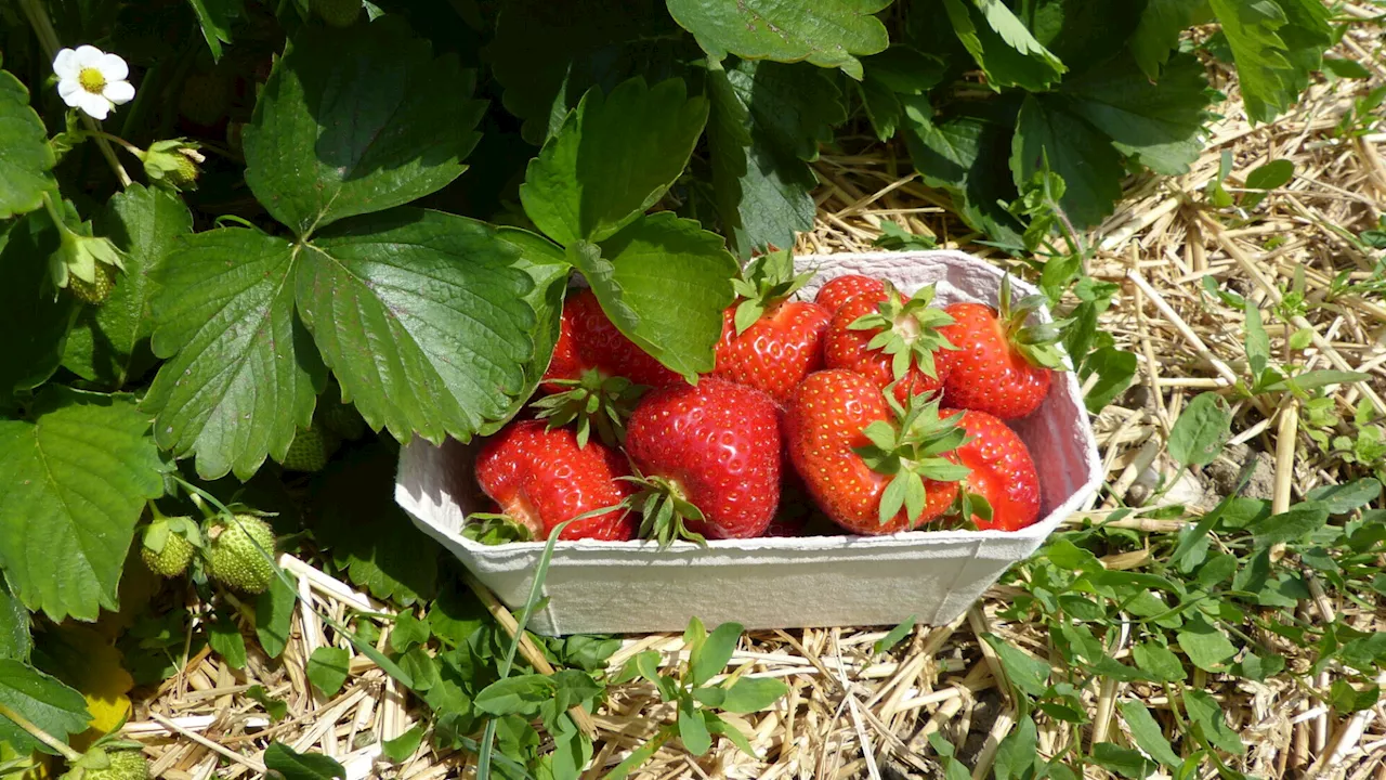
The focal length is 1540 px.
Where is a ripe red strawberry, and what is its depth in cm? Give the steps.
Position in the image: (871, 454)
Opposite edges: (790, 400), (950, 505)
Span in pixels = √((950 - 790)² + (505 - 400)²) = 191 px
Actual span ≈ 4.9 cm
Distance = focal length × actual span / span in pixels = 1540 × 4.9 / 191 = 39.5 cm
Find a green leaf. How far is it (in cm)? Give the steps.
Position in the image: (231, 353)
Opposite edges: (231, 228), (236, 475)
Span in pixels = √((236 - 231)² + (475 - 228)²) = 247 px
Actual span ≈ 6.3 cm
Distance = focal length × actual span / span in pixels = 1540 × 6.3 / 247 = 39.3 cm
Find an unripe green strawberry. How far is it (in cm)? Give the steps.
Position in the image: (109, 766)
Opposite edges: (63, 776), (148, 765)
Span in pixels = √((148 - 63)² + (776 - 765)²) = 86 px
Actual span ≈ 2.3 cm
Distance = focal length × actual span / span in pixels = 1540 × 2.3 / 86 = 41.2 cm
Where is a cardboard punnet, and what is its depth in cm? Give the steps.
Position in the image: (778, 562)
Opposite edges: (479, 579), (1094, 457)
Span in pixels = √((1094 - 479)² + (579 - 457)²) = 627 px
Actual span ≈ 17.4 cm
Distance = focal length × actual span / span in pixels = 1540 × 17.4 / 627 = 42.7 cm
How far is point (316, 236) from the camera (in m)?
0.412
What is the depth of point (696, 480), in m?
0.399
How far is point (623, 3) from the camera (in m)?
0.436
